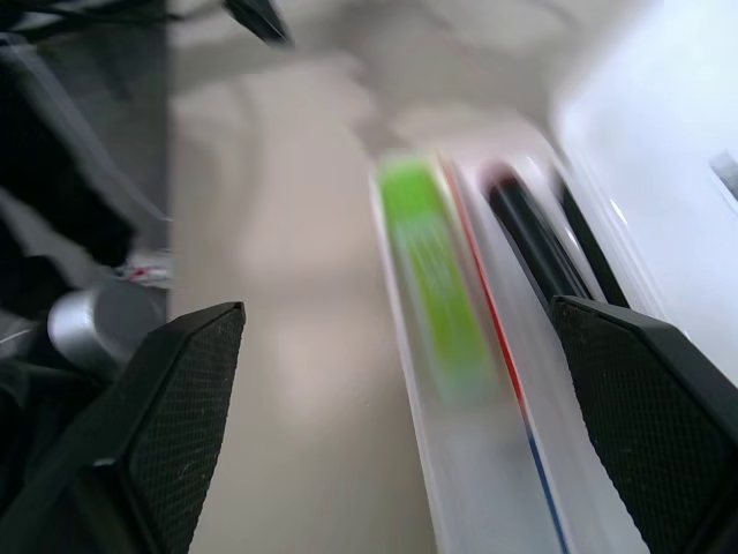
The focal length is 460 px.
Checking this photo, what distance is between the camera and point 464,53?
11.21 inches

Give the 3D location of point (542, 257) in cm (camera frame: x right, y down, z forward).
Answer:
(6.8, -0.7, 17.2)

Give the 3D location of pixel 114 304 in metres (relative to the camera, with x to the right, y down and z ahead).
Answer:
(-0.222, 0.025, 0.404)

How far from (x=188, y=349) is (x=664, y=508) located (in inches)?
2.96

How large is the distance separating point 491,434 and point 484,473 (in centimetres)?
1.3

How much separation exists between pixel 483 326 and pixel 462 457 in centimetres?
4.7

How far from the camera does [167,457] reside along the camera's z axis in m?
0.062

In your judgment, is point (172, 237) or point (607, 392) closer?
point (607, 392)

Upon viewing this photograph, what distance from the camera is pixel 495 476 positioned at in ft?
0.478

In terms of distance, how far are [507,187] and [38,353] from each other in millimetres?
390

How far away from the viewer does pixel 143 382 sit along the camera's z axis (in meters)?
0.063

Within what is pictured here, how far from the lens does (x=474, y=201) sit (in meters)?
0.198

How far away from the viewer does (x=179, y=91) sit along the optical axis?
1.050 feet

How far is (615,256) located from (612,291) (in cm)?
1.8

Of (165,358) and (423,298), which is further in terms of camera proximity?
(423,298)

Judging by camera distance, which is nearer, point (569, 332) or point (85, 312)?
point (569, 332)

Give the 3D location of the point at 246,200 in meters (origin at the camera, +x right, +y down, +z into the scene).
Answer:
(-0.066, -0.043, 0.257)

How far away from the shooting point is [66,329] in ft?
1.227

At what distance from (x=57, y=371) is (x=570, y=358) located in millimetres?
396

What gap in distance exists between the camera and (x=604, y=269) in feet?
0.579

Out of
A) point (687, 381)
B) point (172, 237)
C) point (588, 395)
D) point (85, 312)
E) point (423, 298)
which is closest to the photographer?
point (687, 381)

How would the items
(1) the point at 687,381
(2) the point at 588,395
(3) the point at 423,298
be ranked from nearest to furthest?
1. (1) the point at 687,381
2. (2) the point at 588,395
3. (3) the point at 423,298

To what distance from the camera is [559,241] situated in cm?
17.5
